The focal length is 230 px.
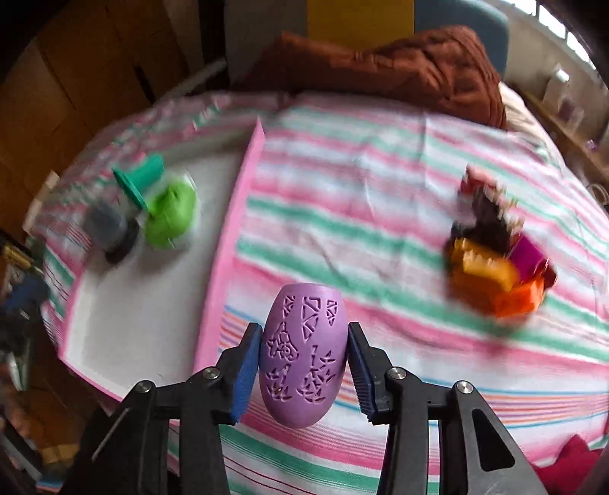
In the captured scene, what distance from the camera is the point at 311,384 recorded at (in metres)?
0.09

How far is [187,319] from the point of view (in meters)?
0.16

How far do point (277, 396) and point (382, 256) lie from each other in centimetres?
12.9

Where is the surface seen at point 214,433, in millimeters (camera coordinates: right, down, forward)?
(-25, 47, 50)

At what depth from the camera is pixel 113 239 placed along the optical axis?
0.589ft

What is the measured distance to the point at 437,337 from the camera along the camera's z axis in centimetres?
14.3

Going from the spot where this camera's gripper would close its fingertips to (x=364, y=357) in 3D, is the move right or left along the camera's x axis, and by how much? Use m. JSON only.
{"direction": "right", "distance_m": 0.024}

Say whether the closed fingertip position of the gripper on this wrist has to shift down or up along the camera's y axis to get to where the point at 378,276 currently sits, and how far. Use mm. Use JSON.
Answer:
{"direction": "up", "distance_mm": 28}

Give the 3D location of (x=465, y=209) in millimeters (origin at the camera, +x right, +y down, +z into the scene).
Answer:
(167, -57, 192)

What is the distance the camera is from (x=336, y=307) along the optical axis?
0.11 m

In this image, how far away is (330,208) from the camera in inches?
7.84

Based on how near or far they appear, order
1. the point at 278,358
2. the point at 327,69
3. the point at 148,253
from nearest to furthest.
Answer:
the point at 278,358 → the point at 148,253 → the point at 327,69

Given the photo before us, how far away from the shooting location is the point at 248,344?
0.10 meters

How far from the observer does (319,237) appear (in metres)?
0.19

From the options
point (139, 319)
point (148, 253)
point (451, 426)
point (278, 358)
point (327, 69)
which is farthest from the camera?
point (327, 69)

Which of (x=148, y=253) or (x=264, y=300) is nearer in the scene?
(x=264, y=300)

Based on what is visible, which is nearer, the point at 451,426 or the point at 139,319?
the point at 451,426

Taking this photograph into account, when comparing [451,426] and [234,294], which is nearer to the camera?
[451,426]

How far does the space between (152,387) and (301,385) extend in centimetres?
6.2

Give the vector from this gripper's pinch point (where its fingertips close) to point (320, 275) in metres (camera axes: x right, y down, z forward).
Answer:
(0.012, -0.029, 0.043)

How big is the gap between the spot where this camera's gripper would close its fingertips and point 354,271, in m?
0.07

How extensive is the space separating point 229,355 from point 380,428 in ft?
0.36

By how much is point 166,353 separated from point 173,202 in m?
0.12

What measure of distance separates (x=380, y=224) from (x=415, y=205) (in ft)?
0.15

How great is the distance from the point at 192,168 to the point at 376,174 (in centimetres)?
21.2

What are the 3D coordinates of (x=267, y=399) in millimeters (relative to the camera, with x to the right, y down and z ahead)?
(-17, 62, 95)

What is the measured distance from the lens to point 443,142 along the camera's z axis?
23.7 centimetres
